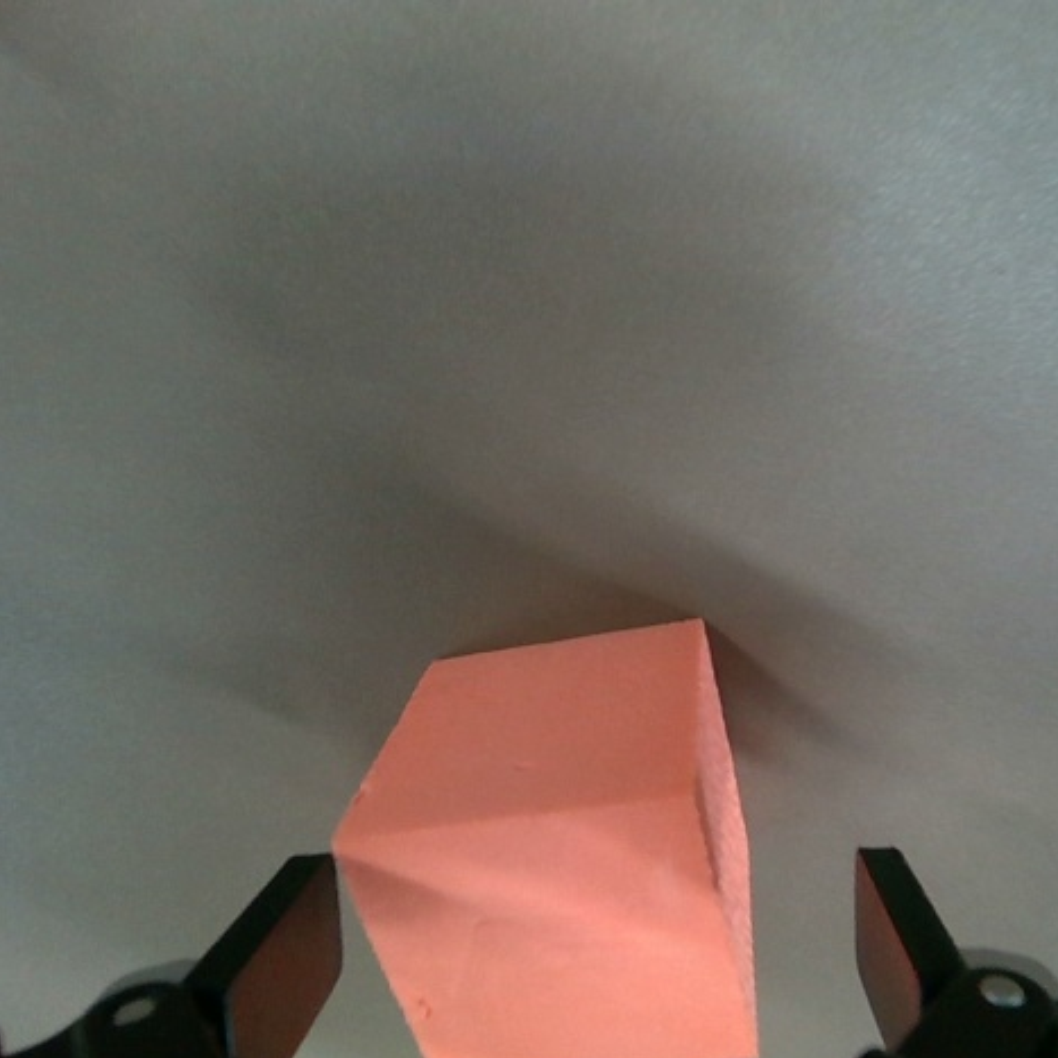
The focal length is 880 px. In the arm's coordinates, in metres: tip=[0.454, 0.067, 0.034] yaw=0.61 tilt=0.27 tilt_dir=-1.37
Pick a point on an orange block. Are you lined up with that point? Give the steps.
Orange block: pixel (558, 873)
Going straight down, the gripper lands at: (597, 866)
Gap right in the picture ≈ -0.002 m
Gap up in the picture ≈ 0.016 m
Picture right, in the arm's axes = (cos(yaw), sin(yaw)) = (cos(0.61), sin(0.61)) = (0.820, 0.573)
Picture up, in the arm's axes = (-sin(yaw), cos(yaw)) = (-0.573, 0.820)
Move = gap right × picture right + gap up × picture up = -0.002 × (0.820, 0.573) + 0.016 × (-0.573, 0.820) = (-0.011, 0.012) m
New position = tip + move = (0.454, 0.067) + (-0.011, 0.012) = (0.443, 0.079) m
Length of the move = √((-0.011)² + 0.012²) = 0.016 m
Lined up (within 0.02 m)? 0.016 < 0.02, so yes
